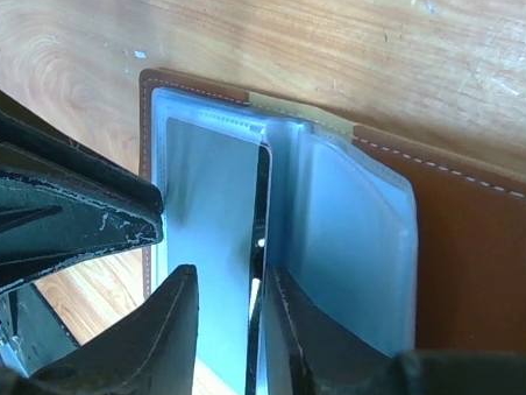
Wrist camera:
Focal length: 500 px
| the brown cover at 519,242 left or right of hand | Right |
